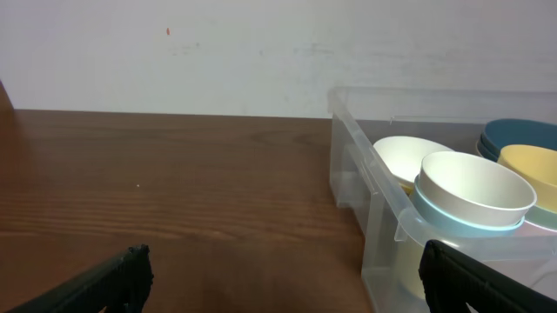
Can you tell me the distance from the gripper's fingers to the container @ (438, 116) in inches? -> about 15.4in
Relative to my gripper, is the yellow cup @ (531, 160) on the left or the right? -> right
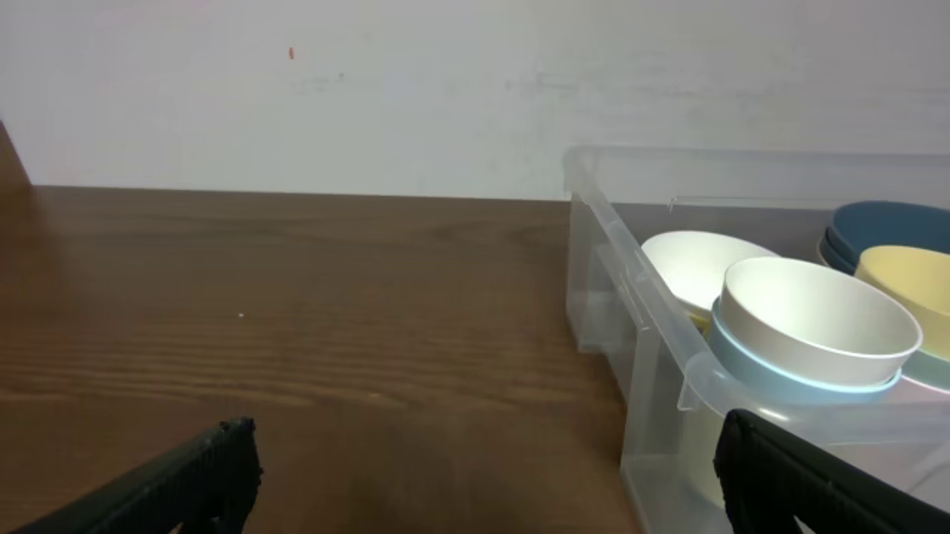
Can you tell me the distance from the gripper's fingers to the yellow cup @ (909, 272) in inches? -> about 11.6in
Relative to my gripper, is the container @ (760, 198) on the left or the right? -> right
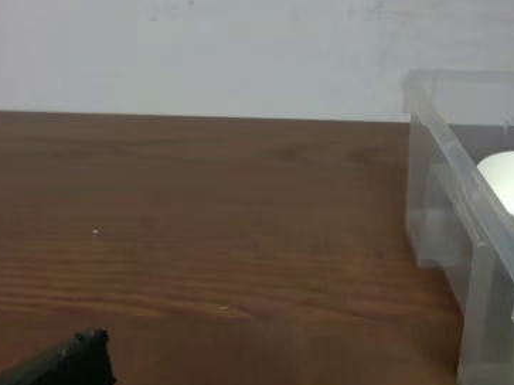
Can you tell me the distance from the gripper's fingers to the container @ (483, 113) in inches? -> about 13.4in
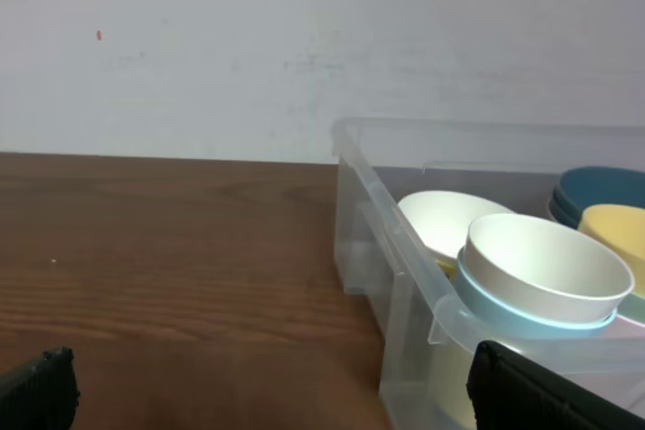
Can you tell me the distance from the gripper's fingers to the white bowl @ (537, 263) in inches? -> about 8.2in
